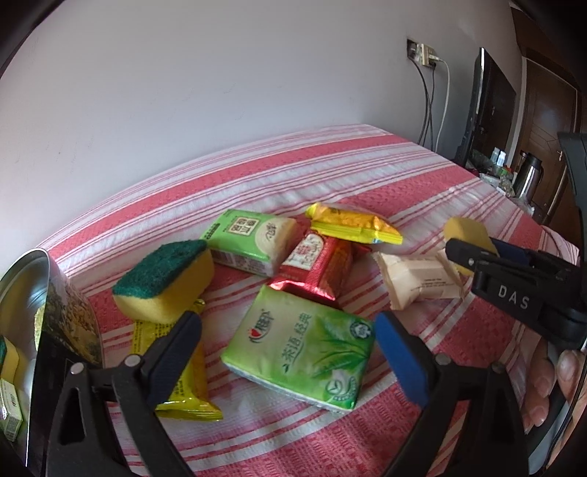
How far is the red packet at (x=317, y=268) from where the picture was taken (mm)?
about 139 millimeters
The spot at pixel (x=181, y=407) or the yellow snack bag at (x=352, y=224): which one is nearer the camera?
the spot at pixel (x=181, y=407)
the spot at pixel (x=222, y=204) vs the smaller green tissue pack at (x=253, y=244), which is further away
the spot at pixel (x=222, y=204)
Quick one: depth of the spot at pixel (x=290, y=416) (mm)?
about 98 millimeters
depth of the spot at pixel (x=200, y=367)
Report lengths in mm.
about 110 millimeters
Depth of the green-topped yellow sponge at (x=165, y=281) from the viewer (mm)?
about 109 millimeters
